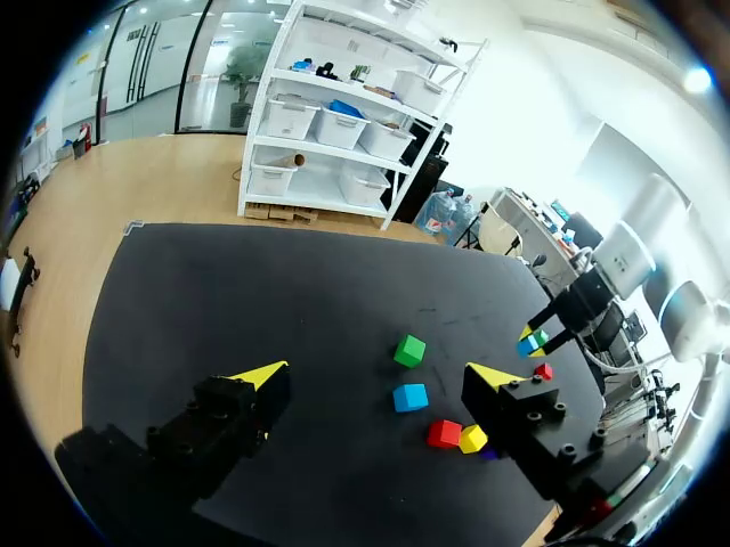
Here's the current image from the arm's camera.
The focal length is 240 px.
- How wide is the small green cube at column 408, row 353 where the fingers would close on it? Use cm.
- Roughly 3.8 cm.
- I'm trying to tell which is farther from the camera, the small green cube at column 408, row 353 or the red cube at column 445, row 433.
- The small green cube.
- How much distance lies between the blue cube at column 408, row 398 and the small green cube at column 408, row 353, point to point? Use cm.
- Roughly 6.3 cm.
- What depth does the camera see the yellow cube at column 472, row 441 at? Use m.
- Roughly 0.238 m.
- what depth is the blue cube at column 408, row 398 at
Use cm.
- Roughly 25.5 cm.
